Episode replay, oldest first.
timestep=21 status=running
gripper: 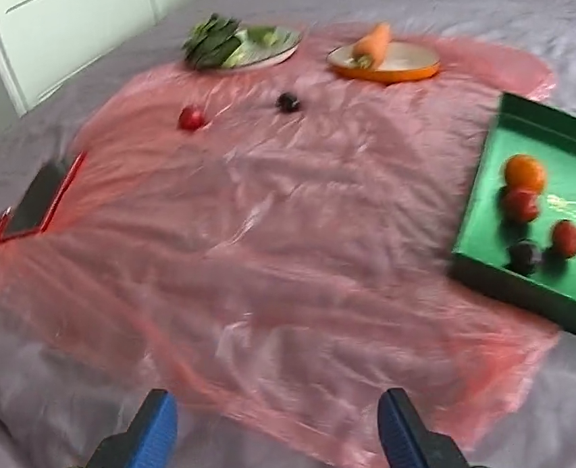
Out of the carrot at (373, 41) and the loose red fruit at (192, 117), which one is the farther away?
the carrot

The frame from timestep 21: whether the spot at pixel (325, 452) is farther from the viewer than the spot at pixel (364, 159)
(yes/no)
no

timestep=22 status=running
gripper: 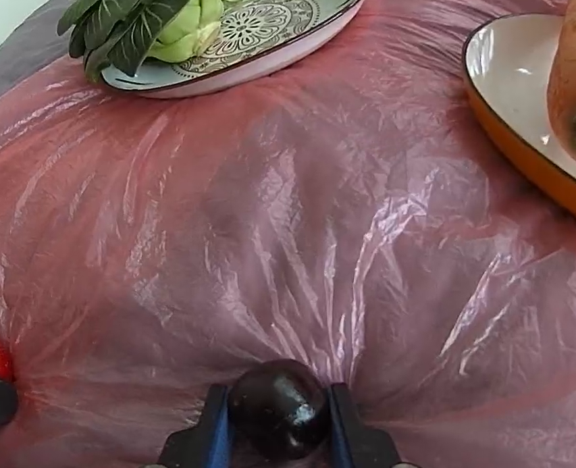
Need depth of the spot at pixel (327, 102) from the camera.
17.5 centimetres

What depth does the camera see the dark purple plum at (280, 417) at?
9.6 centimetres

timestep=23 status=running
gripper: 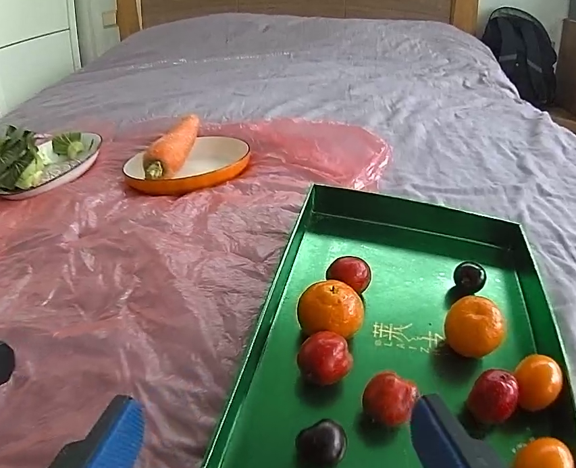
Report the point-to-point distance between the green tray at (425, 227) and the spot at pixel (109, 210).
34.1 centimetres

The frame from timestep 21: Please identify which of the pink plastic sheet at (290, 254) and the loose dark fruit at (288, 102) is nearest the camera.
the pink plastic sheet

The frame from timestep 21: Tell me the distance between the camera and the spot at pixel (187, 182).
41.7 centimetres

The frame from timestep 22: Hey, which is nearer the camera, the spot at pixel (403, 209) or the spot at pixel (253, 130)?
the spot at pixel (403, 209)

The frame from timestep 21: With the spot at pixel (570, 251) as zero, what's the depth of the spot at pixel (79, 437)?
-4.8 centimetres

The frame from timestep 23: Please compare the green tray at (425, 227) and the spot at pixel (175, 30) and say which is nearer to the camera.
the green tray at (425, 227)

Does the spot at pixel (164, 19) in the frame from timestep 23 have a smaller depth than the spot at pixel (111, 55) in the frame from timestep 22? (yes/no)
no

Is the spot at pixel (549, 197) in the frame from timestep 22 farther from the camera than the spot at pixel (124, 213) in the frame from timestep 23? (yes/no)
no

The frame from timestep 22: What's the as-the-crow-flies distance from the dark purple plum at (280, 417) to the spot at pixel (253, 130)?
11.6 centimetres

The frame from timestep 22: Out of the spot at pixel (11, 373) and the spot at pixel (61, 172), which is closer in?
the spot at pixel (11, 373)

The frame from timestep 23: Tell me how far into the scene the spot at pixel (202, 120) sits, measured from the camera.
68.4 centimetres

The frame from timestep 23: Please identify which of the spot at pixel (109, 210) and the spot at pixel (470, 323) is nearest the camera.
the spot at pixel (470, 323)

